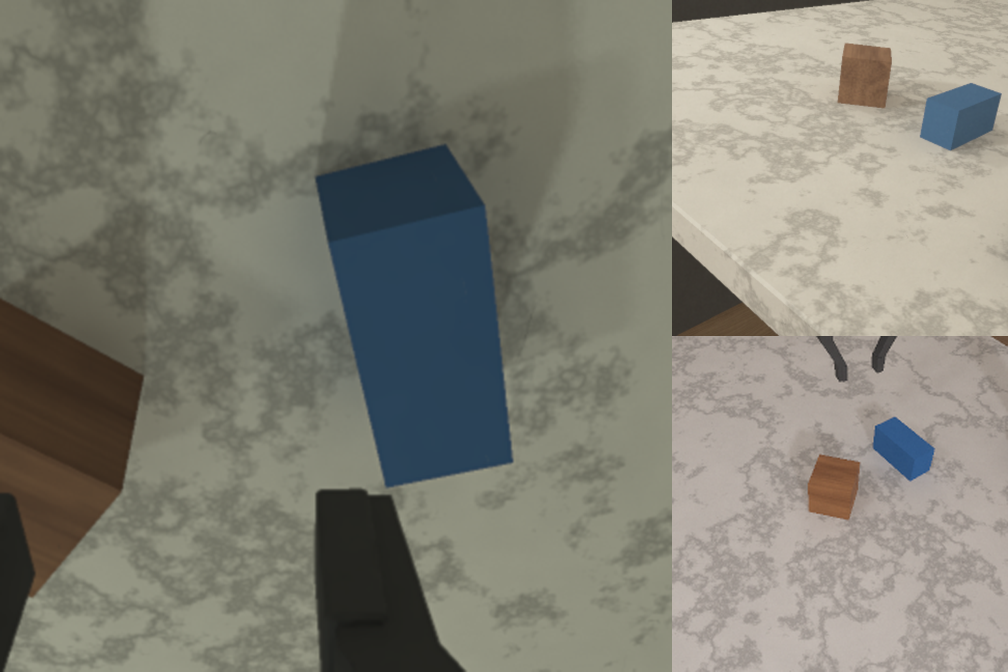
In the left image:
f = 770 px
Question: Quick one: depth of the block located at (421, 312)?
A. 179 millimetres
B. 125 millimetres
Answer: A.

Question: delta depth point (286, 339) vs the cube located at (17, 435)?
A. 81 millimetres
B. 49 millimetres
C. 137 millimetres
Answer: B.

Question: Could you estimate how far point (174, 168) is from the camera?
A. 108 millimetres
B. 194 millimetres
Answer: B.

Question: How far does point (556, 157) lie from the point of view of this shot?
A. 203 millimetres
B. 102 millimetres
Answer: A.

